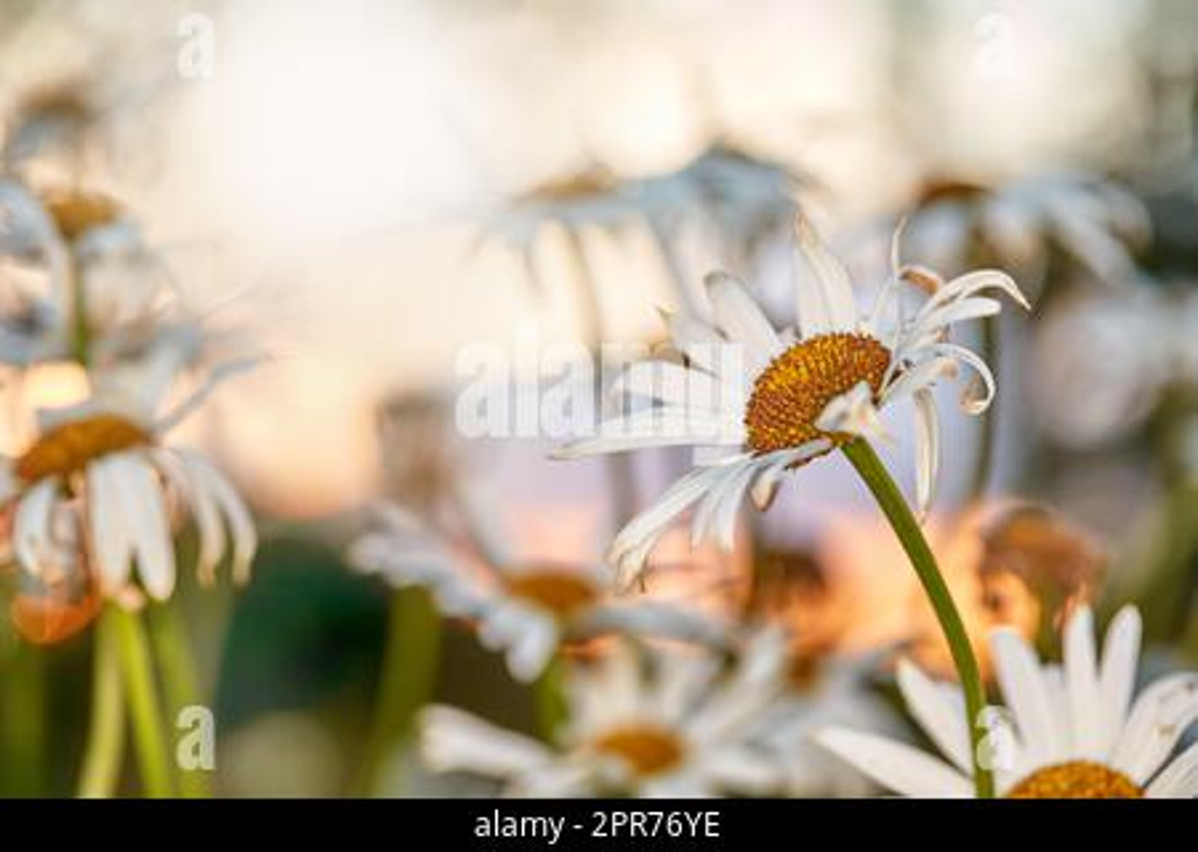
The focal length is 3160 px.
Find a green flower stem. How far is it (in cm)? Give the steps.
Location: (933, 595)
Edge pixels: (863, 440), (991, 797)
Size in the image = √((991 - 863)² + (797 - 440)²) = 379 px
True size ≈ 3.9 cm
Depth = focal length · true size / size in the image = 3160 · 3.9 / 379 = 32.5 cm
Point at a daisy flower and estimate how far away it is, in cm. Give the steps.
Location: (789, 390)
Edge pixels: (560, 453), (1012, 283)
Size in the image = √((1012 - 560)² + (453 - 283)²) = 483 px
True size ≈ 5.2 cm
Depth = focal length · true size / size in the image = 3160 · 5.2 / 483 = 34.0 cm
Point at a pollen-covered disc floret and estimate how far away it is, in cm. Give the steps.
Location: (810, 390)
Edge pixels: (746, 440), (874, 339)
Size in the image = √((874 - 746)² + (440 - 339)²) = 163 px
True size ≈ 1.8 cm
Depth = focal length · true size / size in the image = 3160 · 1.8 / 163 = 34.9 cm
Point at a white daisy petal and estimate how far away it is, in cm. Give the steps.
Location: (895, 765)
Edge pixels: (815, 736), (970, 794)
Size in the image = √((970 - 815)² + (794 - 736)²) = 165 px
True size ≈ 1.9 cm
Depth = focal length · true size / size in the image = 3160 · 1.9 / 165 = 36.4 cm
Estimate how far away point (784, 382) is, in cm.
34.4
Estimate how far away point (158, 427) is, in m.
0.444
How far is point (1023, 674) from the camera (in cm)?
36.9
